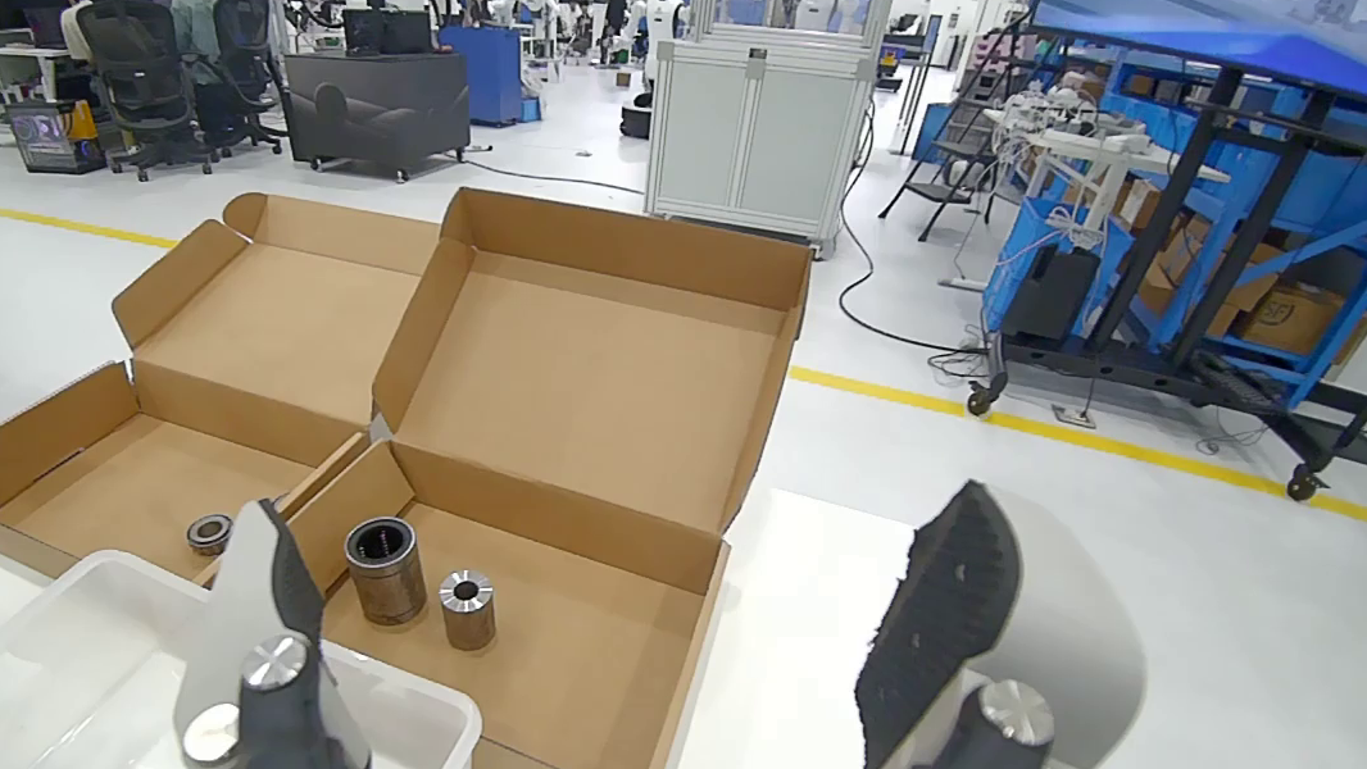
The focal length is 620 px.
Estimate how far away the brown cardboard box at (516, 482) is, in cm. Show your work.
Actual size ≈ 30.5 cm
Endpoints: (388, 443), (725, 546)
Apparent size = √((725 - 388)² + (546 - 443)²) = 352 px
Depth = focal length × actual size / apparent size = 620 × 30.5 / 352 = 53.7 cm
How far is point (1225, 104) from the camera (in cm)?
121.1
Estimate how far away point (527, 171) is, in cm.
292.3
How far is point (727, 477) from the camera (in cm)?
47.6
